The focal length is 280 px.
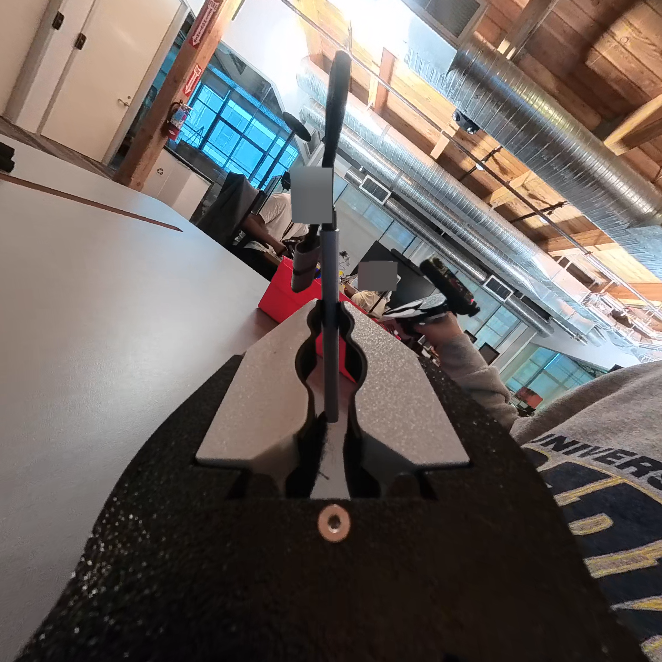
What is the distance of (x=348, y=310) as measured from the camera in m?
0.12

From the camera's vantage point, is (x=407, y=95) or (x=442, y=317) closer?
(x=442, y=317)

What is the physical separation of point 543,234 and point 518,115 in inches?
129.17

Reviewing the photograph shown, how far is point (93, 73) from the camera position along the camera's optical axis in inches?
129.05

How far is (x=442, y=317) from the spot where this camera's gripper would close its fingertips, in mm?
424

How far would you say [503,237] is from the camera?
451.9cm

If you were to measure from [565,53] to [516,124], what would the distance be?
2.925ft

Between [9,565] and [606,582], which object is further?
[606,582]

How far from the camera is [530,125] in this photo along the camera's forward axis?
217.9cm

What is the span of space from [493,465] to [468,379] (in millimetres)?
462

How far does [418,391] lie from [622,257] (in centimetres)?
534.9

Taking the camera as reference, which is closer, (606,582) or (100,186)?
(606,582)

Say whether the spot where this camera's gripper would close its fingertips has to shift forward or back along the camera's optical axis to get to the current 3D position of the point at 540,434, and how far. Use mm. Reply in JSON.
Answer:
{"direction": "forward", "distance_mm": 187}

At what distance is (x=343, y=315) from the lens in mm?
123

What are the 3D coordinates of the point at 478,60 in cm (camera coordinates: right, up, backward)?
(109.6, 200.9, -206.0)

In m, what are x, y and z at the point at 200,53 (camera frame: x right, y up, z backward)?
(-1.297, 2.750, -2.754)

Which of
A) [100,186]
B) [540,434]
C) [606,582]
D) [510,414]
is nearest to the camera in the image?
[606,582]

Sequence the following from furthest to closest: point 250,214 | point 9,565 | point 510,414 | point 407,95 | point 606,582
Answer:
point 407,95
point 250,214
point 510,414
point 606,582
point 9,565

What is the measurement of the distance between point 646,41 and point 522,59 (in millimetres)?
894

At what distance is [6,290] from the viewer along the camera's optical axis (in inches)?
7.09

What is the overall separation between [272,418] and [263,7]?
19.052 feet

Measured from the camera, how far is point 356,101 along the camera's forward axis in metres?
4.22

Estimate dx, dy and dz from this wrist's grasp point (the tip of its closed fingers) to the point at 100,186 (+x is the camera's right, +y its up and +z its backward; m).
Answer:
(-0.422, 0.249, -0.356)

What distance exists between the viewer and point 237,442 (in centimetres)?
6.7

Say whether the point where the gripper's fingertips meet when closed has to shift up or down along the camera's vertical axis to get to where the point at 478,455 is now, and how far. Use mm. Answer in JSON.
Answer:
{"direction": "down", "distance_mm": 44}

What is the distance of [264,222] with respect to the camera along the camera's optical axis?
2.10m
